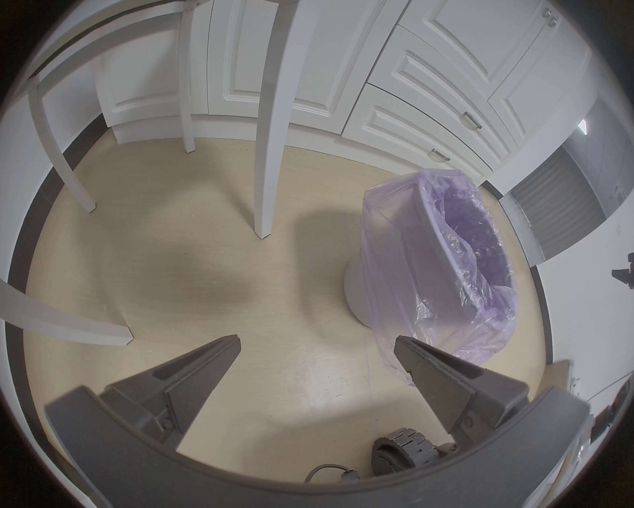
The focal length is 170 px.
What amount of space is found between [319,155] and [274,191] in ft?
1.247

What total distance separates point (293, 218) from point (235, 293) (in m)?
0.204

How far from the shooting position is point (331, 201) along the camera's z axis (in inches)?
17.49

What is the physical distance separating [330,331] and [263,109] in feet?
1.119

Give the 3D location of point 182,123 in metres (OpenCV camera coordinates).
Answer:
(-0.345, -0.337, 0.299)

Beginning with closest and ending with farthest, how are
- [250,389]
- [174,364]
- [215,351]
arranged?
[174,364]
[215,351]
[250,389]

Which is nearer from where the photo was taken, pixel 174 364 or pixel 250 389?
pixel 174 364

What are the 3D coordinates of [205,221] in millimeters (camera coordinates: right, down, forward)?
(-233, -68, 316)

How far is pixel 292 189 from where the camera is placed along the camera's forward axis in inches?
16.64

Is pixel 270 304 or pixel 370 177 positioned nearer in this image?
pixel 270 304

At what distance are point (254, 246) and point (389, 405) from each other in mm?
432

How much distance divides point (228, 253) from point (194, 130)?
44.4 cm

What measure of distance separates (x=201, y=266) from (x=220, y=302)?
0.254ft

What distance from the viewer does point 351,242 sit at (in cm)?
40.3

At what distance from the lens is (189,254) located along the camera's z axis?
0.281 metres

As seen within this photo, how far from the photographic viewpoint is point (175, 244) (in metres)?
0.278

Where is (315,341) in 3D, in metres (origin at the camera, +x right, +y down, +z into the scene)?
(-0.002, 0.156, 0.287)

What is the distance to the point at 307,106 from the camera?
0.383 meters

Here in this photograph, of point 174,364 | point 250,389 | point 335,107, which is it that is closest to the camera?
point 174,364

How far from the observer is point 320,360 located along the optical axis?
0.274 metres

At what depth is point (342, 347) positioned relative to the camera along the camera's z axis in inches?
11.62

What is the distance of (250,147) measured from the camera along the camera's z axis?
1.497ft

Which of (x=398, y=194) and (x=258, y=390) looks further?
(x=258, y=390)
